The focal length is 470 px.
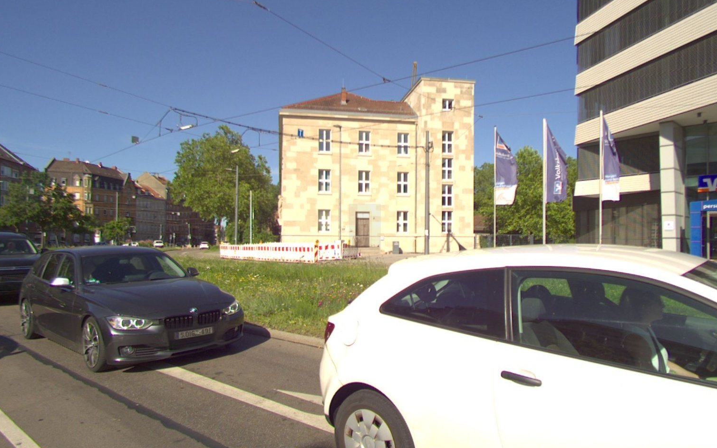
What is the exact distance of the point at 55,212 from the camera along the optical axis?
72.1 m

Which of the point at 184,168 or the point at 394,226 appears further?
the point at 184,168

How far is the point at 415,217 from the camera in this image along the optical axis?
43479 mm

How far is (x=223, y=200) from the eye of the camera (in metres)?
62.9

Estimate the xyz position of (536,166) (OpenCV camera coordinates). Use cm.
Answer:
(2476, -772, 6626)

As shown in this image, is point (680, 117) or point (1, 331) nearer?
point (1, 331)

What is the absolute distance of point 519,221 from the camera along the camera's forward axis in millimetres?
66127

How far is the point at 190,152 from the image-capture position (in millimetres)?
65552

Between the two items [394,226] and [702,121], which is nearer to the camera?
[702,121]

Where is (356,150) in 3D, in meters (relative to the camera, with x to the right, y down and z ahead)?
(-0.15, -6.45, 42.87)

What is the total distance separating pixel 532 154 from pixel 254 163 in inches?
1594

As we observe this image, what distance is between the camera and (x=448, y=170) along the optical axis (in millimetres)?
42897

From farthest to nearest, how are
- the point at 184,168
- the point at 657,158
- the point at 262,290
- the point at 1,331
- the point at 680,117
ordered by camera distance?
the point at 184,168 > the point at 657,158 > the point at 680,117 > the point at 262,290 > the point at 1,331

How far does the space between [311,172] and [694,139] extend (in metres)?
28.1

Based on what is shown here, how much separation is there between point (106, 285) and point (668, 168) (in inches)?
1221

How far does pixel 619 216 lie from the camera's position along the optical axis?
1368 inches

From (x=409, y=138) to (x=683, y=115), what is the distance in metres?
21.8

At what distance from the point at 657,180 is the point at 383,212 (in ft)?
69.5

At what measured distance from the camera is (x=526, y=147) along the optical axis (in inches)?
2748

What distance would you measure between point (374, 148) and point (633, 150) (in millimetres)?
20443

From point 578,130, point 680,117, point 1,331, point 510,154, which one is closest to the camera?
point 1,331

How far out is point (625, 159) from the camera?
32.2 m

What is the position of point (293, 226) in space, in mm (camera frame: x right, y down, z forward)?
(-5737, 258, 41643)
